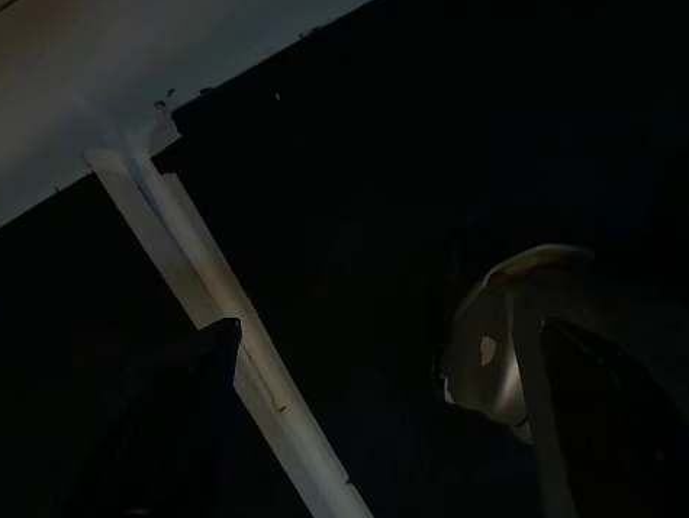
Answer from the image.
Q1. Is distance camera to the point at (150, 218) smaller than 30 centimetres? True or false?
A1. false

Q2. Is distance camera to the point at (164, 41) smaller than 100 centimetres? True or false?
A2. true

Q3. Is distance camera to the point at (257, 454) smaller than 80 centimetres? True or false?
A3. true

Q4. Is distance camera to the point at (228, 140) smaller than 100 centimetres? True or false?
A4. true

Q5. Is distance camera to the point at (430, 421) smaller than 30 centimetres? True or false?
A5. false

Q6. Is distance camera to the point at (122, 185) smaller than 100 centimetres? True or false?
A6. true

